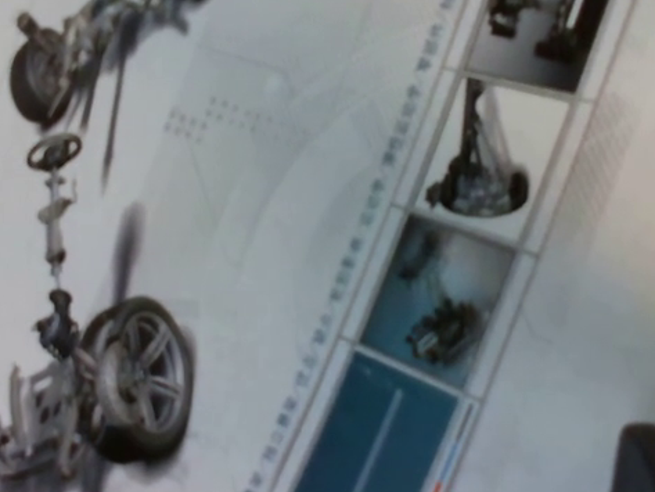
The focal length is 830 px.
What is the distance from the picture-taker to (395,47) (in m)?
0.170

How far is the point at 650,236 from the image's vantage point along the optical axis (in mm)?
140

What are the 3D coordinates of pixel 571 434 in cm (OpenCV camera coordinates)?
(4.1, 3.2, 13.8)

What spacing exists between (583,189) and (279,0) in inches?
3.21

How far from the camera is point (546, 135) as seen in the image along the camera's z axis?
0.153 metres

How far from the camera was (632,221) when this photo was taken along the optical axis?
14.2cm

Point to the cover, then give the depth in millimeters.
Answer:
(292, 233), 172 millimeters

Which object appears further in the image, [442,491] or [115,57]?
[115,57]

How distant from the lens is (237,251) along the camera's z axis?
0.179m

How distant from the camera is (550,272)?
0.480 feet

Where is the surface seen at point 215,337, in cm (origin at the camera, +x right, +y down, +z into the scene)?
(-2.4, 2.0, 17.8)

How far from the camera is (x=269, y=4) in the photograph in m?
0.187

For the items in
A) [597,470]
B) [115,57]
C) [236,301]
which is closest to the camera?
[597,470]

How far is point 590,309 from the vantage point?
0.142 meters

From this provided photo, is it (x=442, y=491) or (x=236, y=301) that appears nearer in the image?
(x=442, y=491)

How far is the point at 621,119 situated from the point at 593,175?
0.011 metres

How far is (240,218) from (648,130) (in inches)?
3.29
